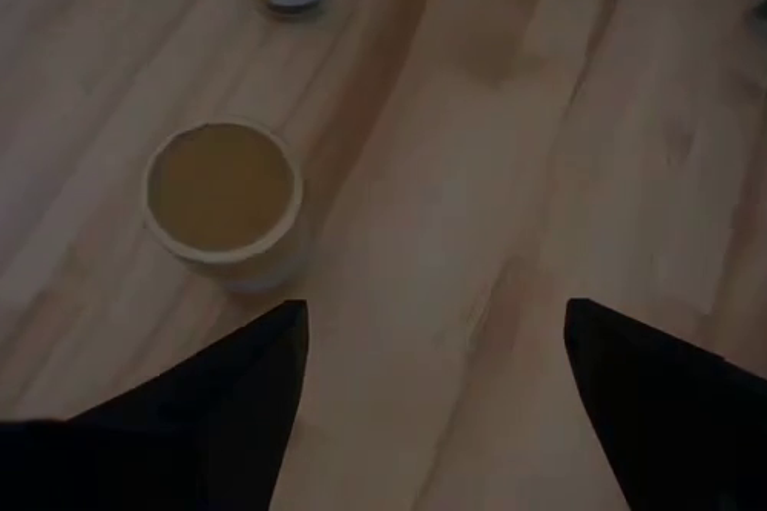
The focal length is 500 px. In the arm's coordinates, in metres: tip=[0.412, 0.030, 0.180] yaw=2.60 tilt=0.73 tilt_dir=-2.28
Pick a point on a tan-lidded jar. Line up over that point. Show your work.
Tan-lidded jar: at (224, 181)
Going straight down, the gripper lands at: (370, 388)
Error right in the image ≈ -0.066 m
Error up in the image ≈ 0.064 m
Image right, in the arm's axes = (cos(yaw), sin(yaw)) = (cos(2.60), sin(2.60)) = (-0.857, 0.516)
Image up, in the arm's axes = (-sin(yaw), cos(yaw)) = (-0.516, -0.857)
Move = error right · image right + error up · image up = -0.066 · (-0.857, 0.516) + 0.064 · (-0.516, -0.857) = (0.024, -0.089) m
Target = tip + move = (0.412, 0.030) + (0.024, -0.089) = (0.436, -0.059) m
Length of the move = √(0.024² + (-0.089)²) = 0.092 m
Lined up already (within 0.02 m)? 0.092 ≥ 0.02, so no
